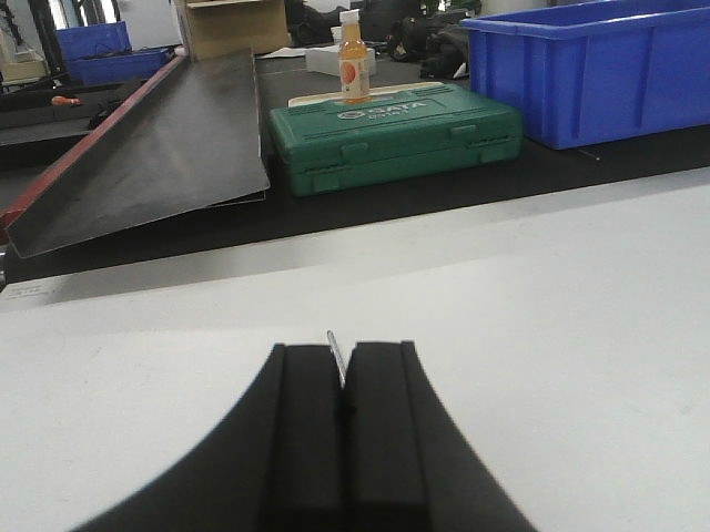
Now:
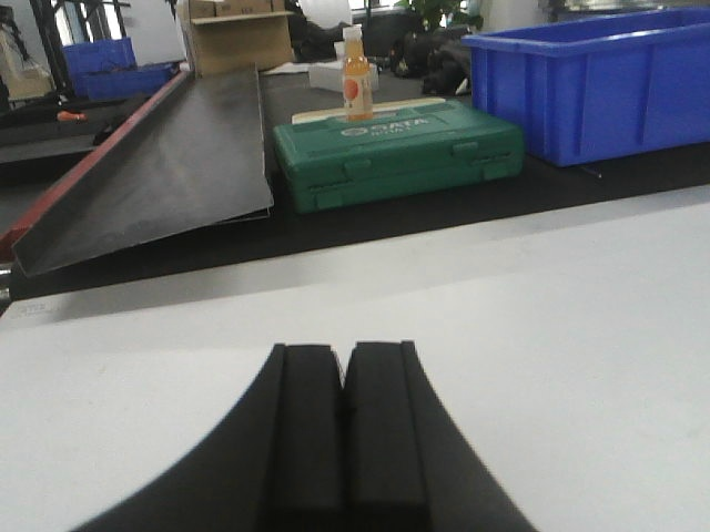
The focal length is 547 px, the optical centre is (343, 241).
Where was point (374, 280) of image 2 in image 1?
[371, 263]
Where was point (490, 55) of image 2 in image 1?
[489, 39]
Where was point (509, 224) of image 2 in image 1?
[507, 207]
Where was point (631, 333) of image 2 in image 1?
[628, 314]
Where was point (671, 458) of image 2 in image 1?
[667, 437]
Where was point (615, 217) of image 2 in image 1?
[612, 201]
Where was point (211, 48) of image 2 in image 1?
[207, 32]
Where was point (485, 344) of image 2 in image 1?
[482, 325]
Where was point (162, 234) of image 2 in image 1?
[157, 216]
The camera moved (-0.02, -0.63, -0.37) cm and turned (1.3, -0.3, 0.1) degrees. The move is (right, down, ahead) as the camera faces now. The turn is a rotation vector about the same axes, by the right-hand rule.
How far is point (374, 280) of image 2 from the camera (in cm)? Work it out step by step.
Same point in image 1: (371, 263)
Lens distortion: small
Corrected for the turn = (371, 263) rotated by (-1.3, 0.3, -0.1) degrees = (374, 275)
Parallax in y = 275 - 280 = -5 px, too small to triangulate
Depth by eye ≈ 64.5 cm
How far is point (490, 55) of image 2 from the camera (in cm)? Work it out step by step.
Same point in image 1: (489, 39)
Lens distortion: small
Corrected for the turn = (489, 39) rotated by (-1.3, 0.3, -0.1) degrees = (491, 52)
Parallax in y = 52 - 55 = -3 px, too small to triangulate
Depth by eye ≈ 94.8 cm
